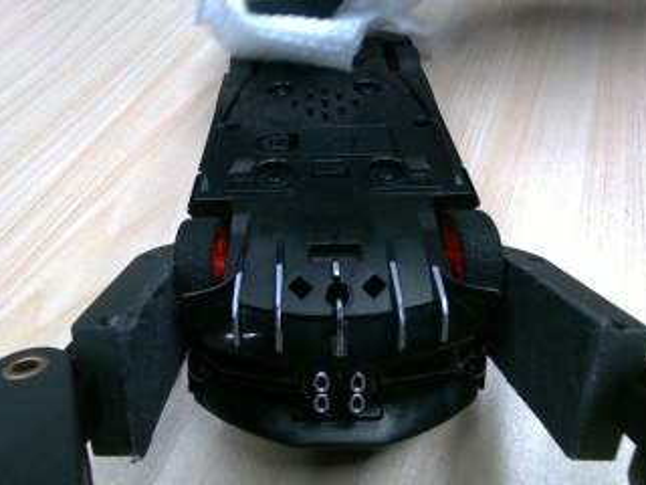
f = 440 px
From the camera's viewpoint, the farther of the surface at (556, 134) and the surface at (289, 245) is the surface at (556, 134).
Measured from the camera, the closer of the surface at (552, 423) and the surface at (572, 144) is the surface at (552, 423).
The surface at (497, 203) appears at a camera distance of 14.4 cm.
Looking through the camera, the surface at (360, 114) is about 11.1 cm away.
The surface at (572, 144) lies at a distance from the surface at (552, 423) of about 11.4 cm.
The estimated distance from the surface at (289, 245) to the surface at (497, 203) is 9.0 cm.
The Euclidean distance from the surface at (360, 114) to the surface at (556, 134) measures 8.7 cm.
